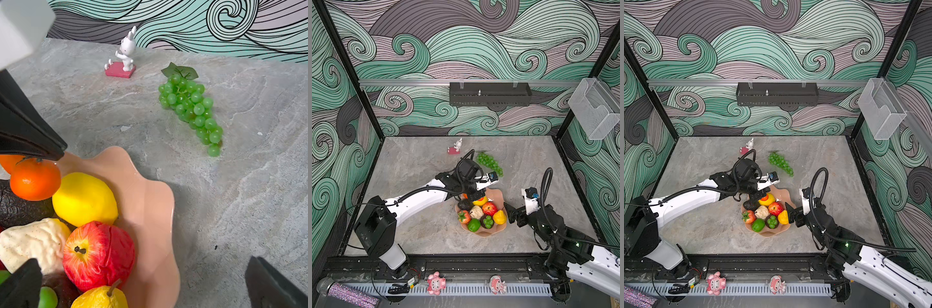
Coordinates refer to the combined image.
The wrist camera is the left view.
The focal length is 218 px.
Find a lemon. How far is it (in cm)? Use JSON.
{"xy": [84, 199], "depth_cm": 25.5}
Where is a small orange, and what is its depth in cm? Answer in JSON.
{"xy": [35, 179], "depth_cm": 18.7}
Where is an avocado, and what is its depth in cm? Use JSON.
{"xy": [8, 205], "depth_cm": 23.8}
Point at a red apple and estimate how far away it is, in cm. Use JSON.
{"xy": [99, 253], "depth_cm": 20.8}
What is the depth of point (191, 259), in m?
0.268
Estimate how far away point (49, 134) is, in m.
0.174
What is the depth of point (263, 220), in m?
0.289
